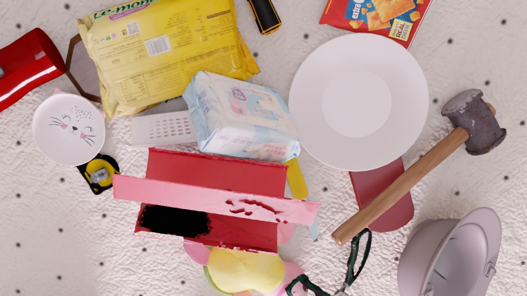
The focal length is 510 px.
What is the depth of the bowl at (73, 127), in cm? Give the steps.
Edges: (68, 93), (68, 165)
True span across the view ≈ 11.7 cm
Apparent span = 165 − 93 = 72 px
Distance = focal length × true span ÷ apparent span = 510 × 11.7 ÷ 72 = 82.9 cm
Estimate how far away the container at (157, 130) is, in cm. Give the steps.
Edges: (130, 133), (192, 126)
True span across the view ≈ 9.9 cm
Apparent span = √((192 − 130)² + (133 − 126)²) = 62 px
Distance = focal length × true span ÷ apparent span = 510 × 9.9 ÷ 62 = 81.4 cm
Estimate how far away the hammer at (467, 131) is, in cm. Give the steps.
Edges: (332, 238), (504, 128)
True span across the view ≈ 31.7 cm
Apparent span = √((504 − 332)² + (238 − 128)²) = 204 px
Distance = focal length × true span ÷ apparent span = 510 × 31.7 ÷ 204 = 79.2 cm
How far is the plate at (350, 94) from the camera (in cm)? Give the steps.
Edges: (288, 102), (429, 102)
True span across the view ≈ 21.7 cm
Apparent span = 429 − 288 = 141 px
Distance = focal length × true span ÷ apparent span = 510 × 21.7 ÷ 141 = 78.5 cm
